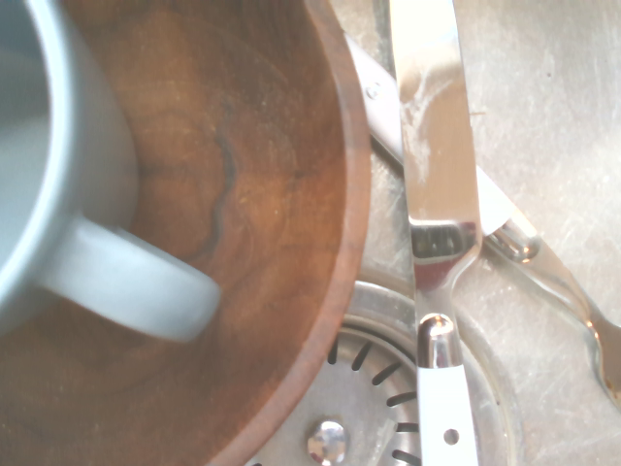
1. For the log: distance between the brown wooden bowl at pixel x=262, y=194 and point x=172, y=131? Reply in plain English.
The estimated distance from point x=172, y=131 to the brown wooden bowl at pixel x=262, y=194 is 3.5 cm.
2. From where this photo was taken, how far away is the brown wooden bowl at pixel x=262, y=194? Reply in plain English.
From where the picture was taken, the brown wooden bowl at pixel x=262, y=194 is about 17.2 cm away.
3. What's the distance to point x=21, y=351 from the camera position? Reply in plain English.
Point x=21, y=351 lies at roughly 17.1 cm from the camera.
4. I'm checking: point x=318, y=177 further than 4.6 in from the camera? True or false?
True.
